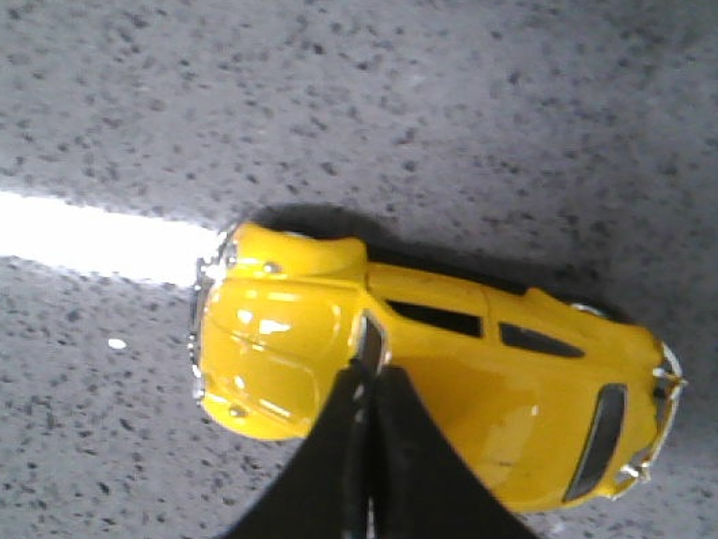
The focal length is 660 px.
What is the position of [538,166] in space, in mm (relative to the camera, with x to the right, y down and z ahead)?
(43, -25, 158)

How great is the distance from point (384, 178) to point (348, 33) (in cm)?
3.5

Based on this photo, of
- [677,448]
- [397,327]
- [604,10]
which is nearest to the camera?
[397,327]

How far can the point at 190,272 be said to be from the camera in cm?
16.6

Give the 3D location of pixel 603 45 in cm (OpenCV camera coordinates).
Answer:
(5.7, -5.2, 15.2)

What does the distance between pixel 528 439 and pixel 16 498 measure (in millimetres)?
135

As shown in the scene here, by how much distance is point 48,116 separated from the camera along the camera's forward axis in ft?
0.522

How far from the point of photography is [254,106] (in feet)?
0.515

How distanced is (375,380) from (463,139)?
2.82 inches

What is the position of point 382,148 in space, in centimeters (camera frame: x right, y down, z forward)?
(0.6, -2.9, 15.8)

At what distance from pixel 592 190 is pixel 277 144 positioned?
0.077 metres

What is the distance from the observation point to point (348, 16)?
152 millimetres

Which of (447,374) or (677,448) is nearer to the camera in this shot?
(447,374)

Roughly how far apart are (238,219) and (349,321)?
0.163ft

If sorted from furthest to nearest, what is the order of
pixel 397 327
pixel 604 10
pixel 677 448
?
pixel 677 448, pixel 604 10, pixel 397 327

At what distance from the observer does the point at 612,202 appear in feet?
0.522

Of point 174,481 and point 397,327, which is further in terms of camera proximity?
point 174,481

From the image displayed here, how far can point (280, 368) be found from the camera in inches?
5.22

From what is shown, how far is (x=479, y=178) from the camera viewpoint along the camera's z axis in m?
0.159

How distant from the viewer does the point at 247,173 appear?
0.527 ft

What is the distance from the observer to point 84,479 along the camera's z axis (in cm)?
17.9

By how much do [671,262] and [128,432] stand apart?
0.143 metres

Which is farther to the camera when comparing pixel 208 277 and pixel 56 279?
pixel 56 279
